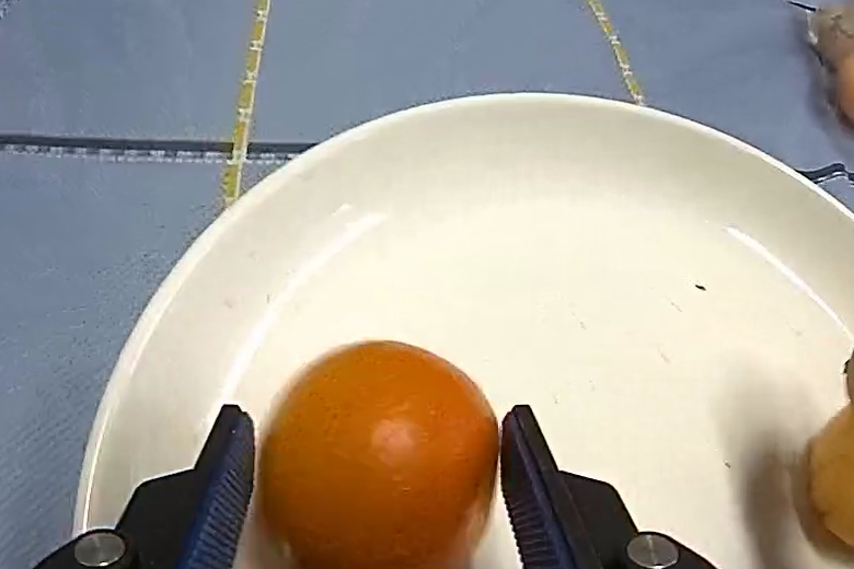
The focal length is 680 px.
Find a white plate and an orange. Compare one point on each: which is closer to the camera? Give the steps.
White plate: pixel (549, 208), depth ≈ 20.0 cm
Orange: pixel (379, 468), depth ≈ 10.3 cm
Compare the depths: 10.3 < 20.0
Closer: orange
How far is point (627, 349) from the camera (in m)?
0.18
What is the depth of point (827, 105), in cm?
28.7
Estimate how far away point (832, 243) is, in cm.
18.9
